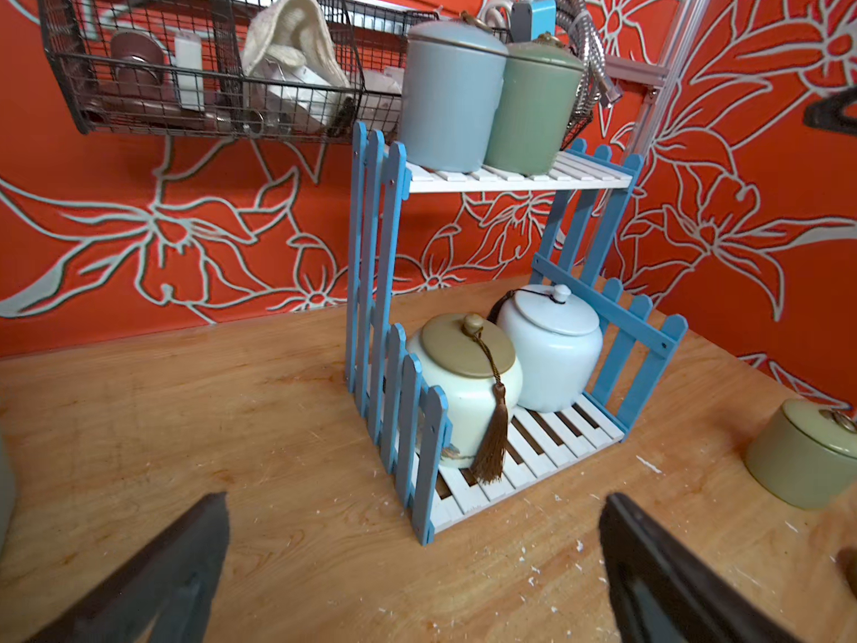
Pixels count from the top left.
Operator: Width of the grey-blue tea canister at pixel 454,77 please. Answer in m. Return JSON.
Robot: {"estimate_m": 0.073}
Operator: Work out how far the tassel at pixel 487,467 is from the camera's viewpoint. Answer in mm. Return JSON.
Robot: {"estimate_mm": 358}
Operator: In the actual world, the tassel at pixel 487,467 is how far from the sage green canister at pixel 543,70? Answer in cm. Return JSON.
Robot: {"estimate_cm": 32.6}
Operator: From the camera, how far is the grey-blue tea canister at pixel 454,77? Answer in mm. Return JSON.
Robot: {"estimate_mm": 263}
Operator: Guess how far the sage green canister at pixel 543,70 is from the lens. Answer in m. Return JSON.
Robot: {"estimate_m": 0.291}
